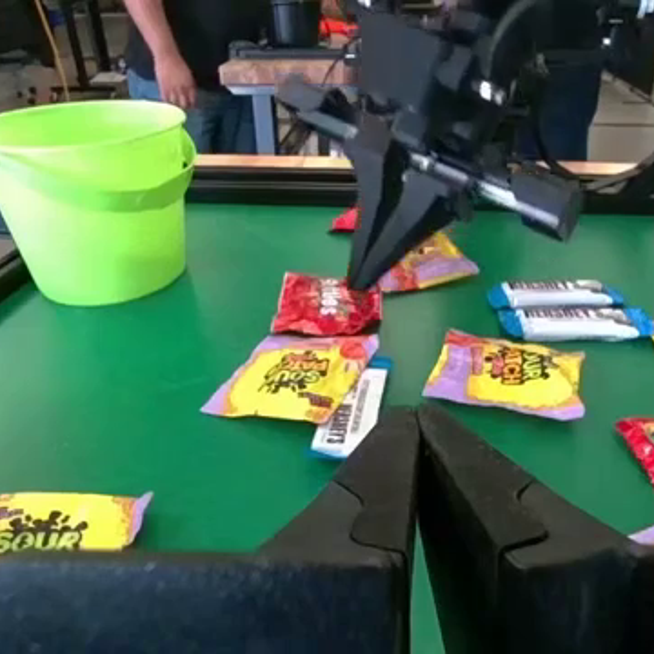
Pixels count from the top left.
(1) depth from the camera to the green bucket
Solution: Around 0.35 metres
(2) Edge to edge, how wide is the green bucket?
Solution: Around 0.12 metres
